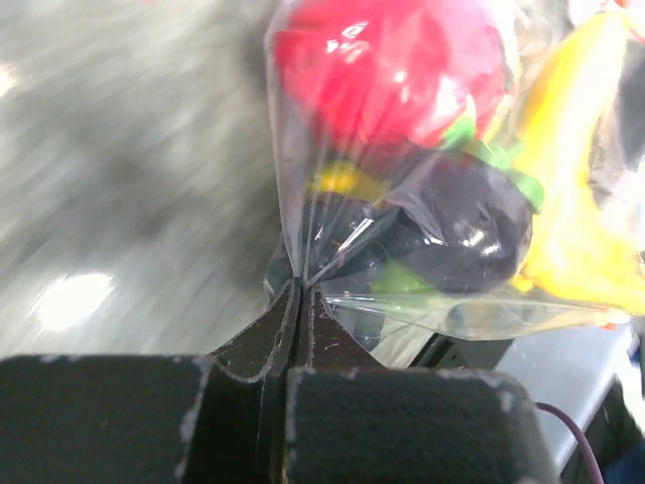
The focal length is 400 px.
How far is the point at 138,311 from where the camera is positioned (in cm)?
19.9

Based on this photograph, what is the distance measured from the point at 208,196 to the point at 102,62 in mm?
74

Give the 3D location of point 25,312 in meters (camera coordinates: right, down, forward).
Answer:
(-0.129, 0.029, 0.170)

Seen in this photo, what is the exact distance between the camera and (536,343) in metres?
0.490

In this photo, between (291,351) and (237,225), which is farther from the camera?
(237,225)

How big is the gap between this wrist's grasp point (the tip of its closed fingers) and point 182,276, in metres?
0.089

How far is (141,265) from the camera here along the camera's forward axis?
19.4cm

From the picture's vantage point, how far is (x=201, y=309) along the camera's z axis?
21.8 centimetres

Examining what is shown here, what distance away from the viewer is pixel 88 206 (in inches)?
6.85

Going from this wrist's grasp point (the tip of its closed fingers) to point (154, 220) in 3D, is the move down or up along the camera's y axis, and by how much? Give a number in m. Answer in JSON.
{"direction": "up", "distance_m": 0.030}

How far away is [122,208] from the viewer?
0.182m

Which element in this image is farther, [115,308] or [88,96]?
[115,308]

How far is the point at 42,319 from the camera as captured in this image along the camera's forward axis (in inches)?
6.87

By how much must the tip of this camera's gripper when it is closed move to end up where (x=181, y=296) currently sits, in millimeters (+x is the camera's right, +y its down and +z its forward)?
(-68, 10, 61)

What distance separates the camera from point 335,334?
0.094 m

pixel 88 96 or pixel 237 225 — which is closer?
pixel 88 96

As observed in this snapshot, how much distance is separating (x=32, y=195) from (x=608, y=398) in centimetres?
97.8

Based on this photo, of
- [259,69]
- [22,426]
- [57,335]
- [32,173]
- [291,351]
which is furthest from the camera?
[259,69]

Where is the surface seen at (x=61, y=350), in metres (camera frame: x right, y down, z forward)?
(-0.121, 0.049, 0.182)

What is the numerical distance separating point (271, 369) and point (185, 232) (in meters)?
0.147

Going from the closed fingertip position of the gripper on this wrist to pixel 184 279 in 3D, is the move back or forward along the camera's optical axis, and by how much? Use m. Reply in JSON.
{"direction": "forward", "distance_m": 0.059}

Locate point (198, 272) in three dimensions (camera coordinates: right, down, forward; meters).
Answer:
(-0.066, 0.015, 0.212)

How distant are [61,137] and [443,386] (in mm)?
184

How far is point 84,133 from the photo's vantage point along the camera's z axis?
0.546ft

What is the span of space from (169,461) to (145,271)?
0.598 ft

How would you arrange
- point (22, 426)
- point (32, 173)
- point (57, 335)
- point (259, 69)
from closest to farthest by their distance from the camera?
point (22, 426) → point (32, 173) → point (57, 335) → point (259, 69)

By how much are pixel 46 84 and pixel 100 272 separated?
0.082m
